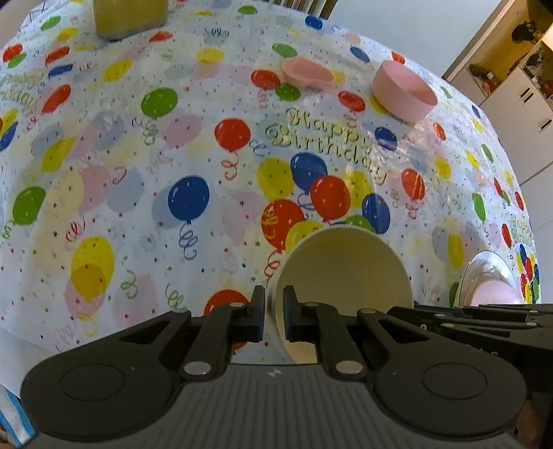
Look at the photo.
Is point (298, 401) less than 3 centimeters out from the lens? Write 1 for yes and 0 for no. 0
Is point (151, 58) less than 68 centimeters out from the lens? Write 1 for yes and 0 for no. 1
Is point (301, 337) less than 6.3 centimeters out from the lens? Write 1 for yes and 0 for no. 0
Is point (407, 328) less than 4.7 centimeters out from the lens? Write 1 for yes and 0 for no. 0
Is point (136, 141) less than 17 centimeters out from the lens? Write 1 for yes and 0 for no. 0
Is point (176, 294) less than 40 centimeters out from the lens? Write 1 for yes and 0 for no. 1
